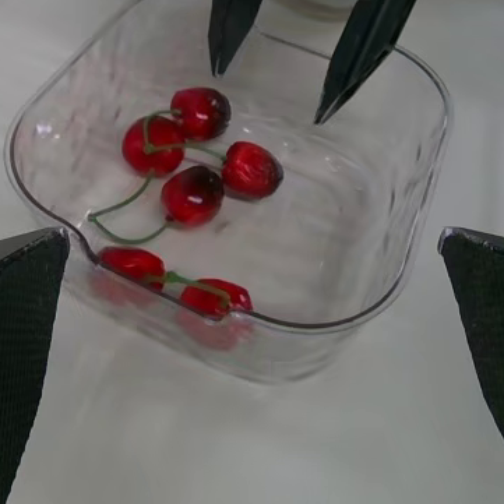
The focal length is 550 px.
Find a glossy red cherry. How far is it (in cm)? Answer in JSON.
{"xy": [193, 194], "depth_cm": 25.0}
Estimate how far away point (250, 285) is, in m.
0.255
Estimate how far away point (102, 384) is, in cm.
22.0
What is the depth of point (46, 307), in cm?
8.9
